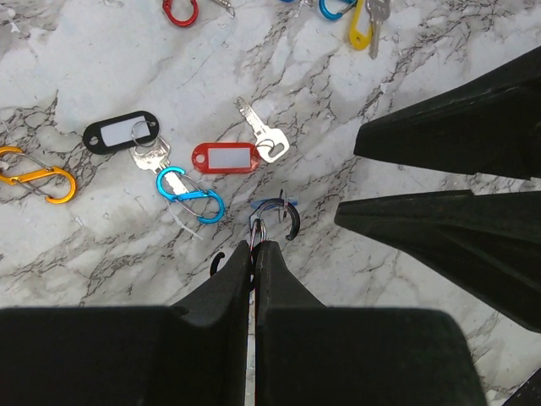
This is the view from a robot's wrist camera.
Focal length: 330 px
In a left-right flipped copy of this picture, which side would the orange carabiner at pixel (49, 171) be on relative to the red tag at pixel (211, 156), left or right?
Right
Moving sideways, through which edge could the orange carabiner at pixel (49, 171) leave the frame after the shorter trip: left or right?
Left
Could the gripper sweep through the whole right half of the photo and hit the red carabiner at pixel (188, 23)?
No
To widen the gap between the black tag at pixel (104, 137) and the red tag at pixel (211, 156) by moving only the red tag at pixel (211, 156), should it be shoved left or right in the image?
Right
